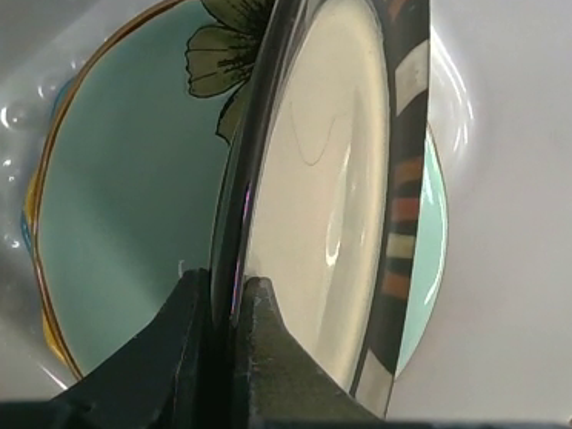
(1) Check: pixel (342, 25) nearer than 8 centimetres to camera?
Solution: no
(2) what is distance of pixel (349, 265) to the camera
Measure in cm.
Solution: 23.1 centimetres
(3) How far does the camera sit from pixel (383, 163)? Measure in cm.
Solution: 24.1 centimetres
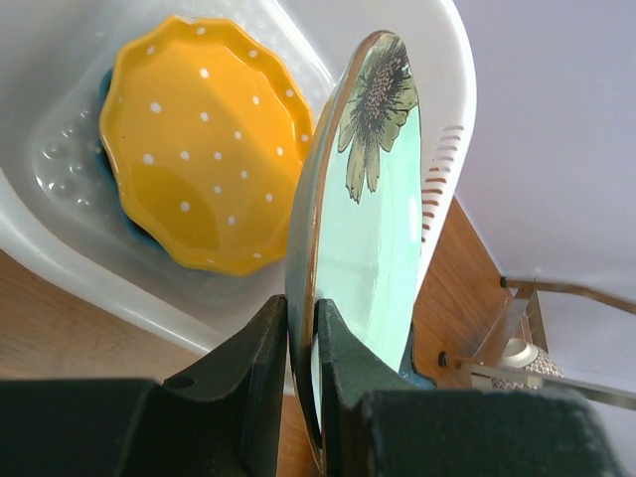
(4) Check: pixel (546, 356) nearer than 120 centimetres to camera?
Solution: yes
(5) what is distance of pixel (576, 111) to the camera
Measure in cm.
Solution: 44.4 centimetres
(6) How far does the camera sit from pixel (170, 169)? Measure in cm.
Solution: 27.1 centimetres
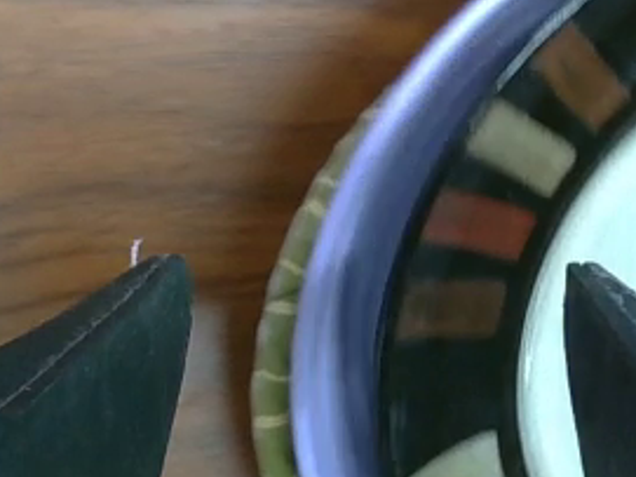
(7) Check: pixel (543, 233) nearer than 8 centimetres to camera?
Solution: no
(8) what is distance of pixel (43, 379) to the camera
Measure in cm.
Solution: 10.1 centimetres
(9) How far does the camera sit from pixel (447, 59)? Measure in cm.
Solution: 17.0 centimetres
